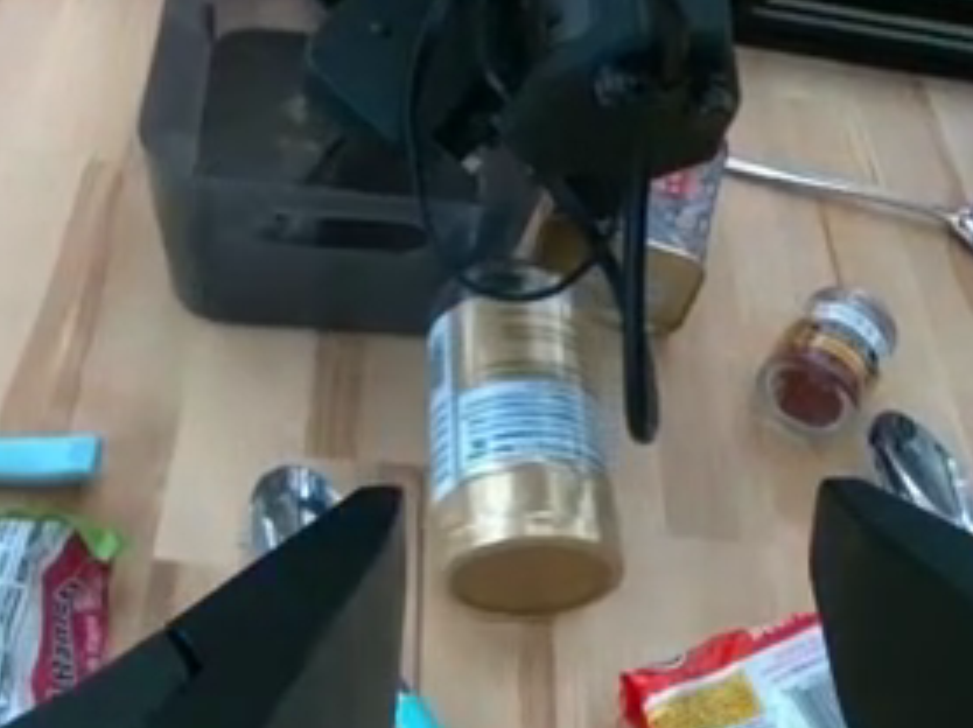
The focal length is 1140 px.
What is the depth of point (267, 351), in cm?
42.4
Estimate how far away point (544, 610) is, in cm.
37.3
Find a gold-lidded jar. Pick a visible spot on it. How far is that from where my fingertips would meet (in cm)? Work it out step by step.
Where the fingertips would meet: at (615, 527), depth ~ 11.0 cm
Gold-lidded jar: at (519, 456), depth ~ 34.7 cm
Forward = object depth - fingertip depth = 34.7 - 11.0 = 23.7 cm
Right of the fingertips ~ -0.7 cm
Down from the fingertips ~ 2.0 cm
Total distance = sqrt(forward**2 + right**2 + down**2) = sqrt(23.7**2 + (-0.7)**2 + 2.0**2) = 23.8 cm
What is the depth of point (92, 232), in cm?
44.3
